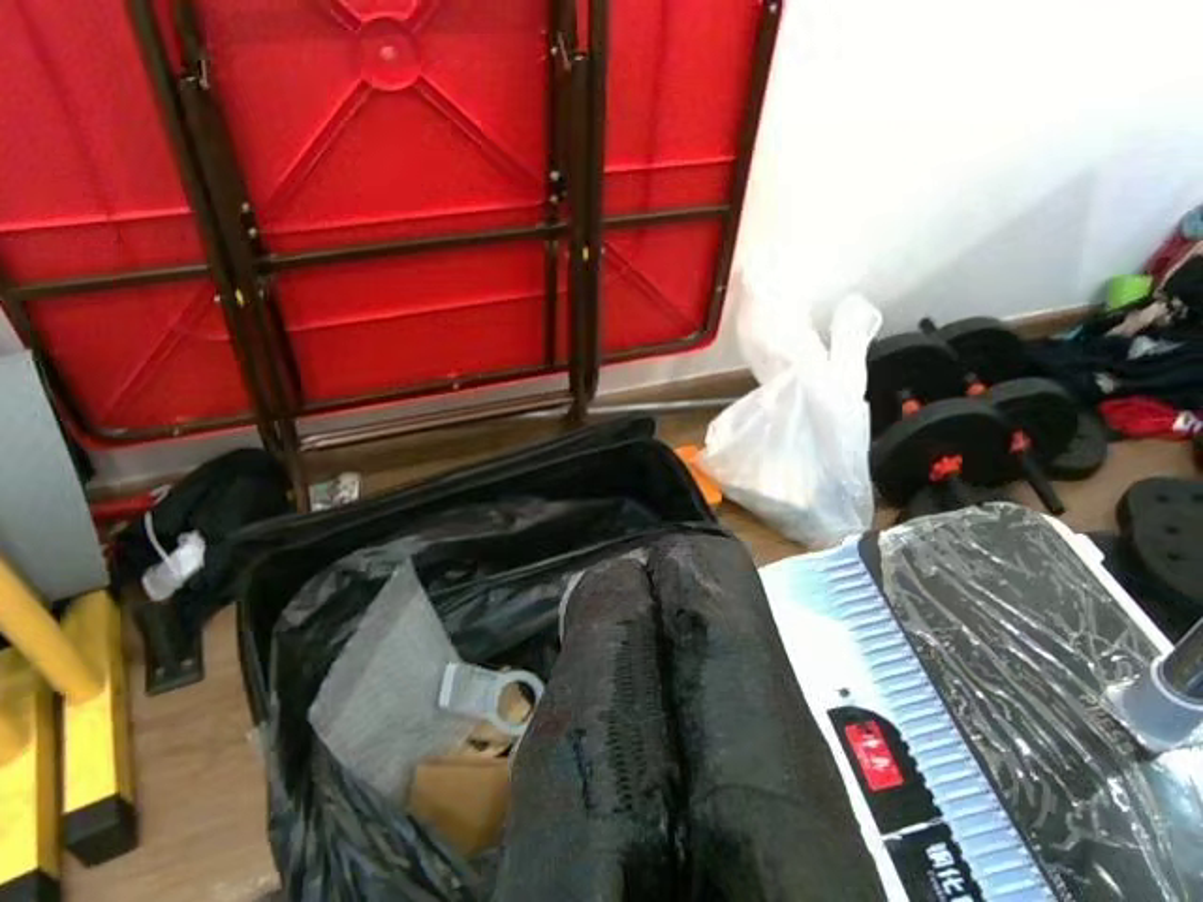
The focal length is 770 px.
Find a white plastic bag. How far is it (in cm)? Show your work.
Pixel: (786, 450)
Endpoints: (783, 531), (803, 309)
Apparent size = √((803 − 783)² + (531 − 309)²) = 223 px
True size ≈ 31.8 cm
Depth = focal length × true size / apparent size = 770 × 31.8 / 223 = 109.8 cm
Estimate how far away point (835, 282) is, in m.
1.241
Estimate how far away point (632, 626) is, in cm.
7.9
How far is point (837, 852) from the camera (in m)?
0.063
